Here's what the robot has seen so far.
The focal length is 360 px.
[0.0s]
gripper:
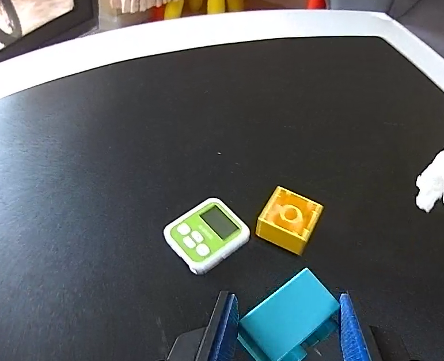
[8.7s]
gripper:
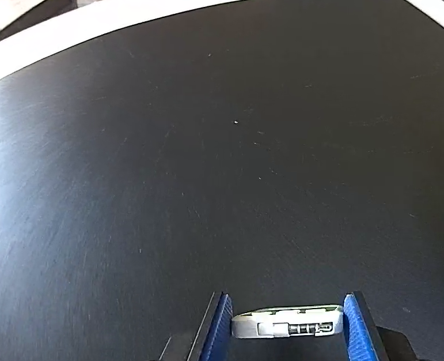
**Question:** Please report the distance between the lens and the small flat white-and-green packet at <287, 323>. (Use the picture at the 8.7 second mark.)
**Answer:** From where the picture was taken, the small flat white-and-green packet at <287, 323> is about 11.2 cm away.

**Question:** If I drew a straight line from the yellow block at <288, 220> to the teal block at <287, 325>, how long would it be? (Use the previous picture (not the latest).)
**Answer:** As the crow flies, the yellow block at <288, 220> to the teal block at <287, 325> is 11.7 cm.

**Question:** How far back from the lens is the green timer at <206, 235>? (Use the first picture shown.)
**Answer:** From the lens, the green timer at <206, 235> is about 22.7 cm away.

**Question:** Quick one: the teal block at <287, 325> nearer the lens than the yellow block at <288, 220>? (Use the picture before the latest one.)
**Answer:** Yes

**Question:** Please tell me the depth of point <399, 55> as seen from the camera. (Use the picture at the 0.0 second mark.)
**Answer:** The z-distance from the camera to point <399, 55> is 43.3 cm.

